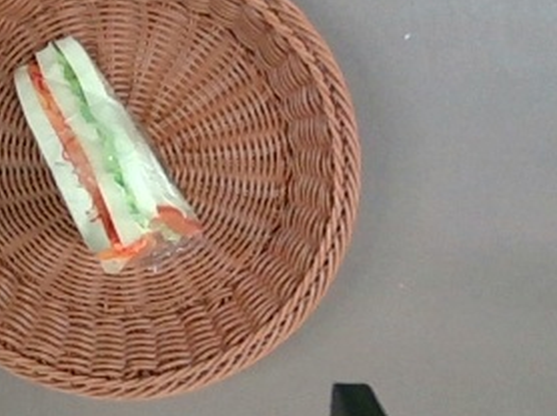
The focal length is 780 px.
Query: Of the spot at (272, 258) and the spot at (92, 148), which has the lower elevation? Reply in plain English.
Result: The spot at (272, 258) is lower.
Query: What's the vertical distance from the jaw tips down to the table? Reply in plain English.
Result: I'd estimate 14.3 inches.
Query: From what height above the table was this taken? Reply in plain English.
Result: The camera is at 20.1 inches.
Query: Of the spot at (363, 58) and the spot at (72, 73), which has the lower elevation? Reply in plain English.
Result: The spot at (363, 58) is lower.
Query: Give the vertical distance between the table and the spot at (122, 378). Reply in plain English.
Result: It's 2.1 inches up.
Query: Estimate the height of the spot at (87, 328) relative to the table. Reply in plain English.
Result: Its height is 1.0 inches.
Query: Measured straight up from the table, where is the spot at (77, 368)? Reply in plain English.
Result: Its height is 1.9 inches.
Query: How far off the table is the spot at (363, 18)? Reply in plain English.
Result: It's 0.0 inches up.
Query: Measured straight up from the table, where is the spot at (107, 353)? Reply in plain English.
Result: Its height is 1.4 inches.
